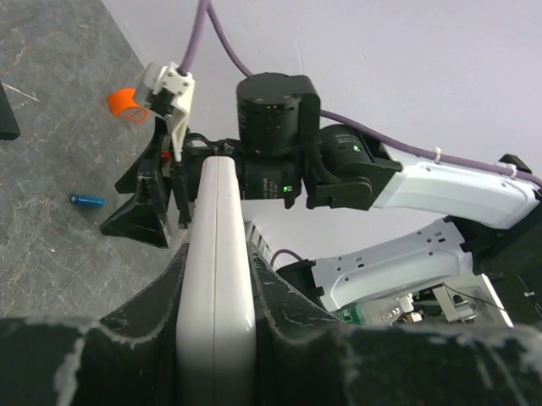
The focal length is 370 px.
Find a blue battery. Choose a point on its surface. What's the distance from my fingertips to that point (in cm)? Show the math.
Where the fingertips would meet: pixel (219, 250), depth ≈ 14.9 cm
Blue battery: pixel (80, 200), depth ≈ 39.5 cm
Ahead = object depth − fingertip depth = 39.5 − 14.9 = 24.6 cm
Right of the fingertips ≈ -15.4 cm
Down from the fingertips ≈ -2.2 cm
Total distance = √(ahead² + right² + down²) = √(24.6² + (-15.4)² + (-2.2)²) = 29.1 cm
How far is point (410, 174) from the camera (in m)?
0.350
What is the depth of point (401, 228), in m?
0.790
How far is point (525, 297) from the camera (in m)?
0.862
